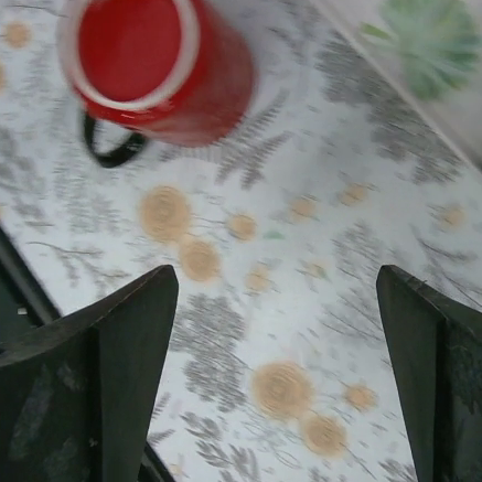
Estimate the straight-line distance from the gripper tips to the leaf-print tray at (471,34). Approximately 20.4 cm.
What's the depth to the red mug? I'd say 20.9 cm.
Is the gripper currently to the right of the red mug, so that it must move left? True or false? True
